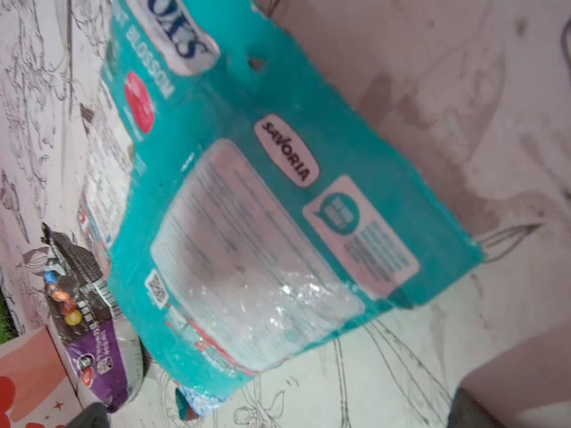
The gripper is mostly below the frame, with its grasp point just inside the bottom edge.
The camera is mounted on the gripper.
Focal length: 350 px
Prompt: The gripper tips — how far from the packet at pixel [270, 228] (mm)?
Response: Roughly 50 mm.

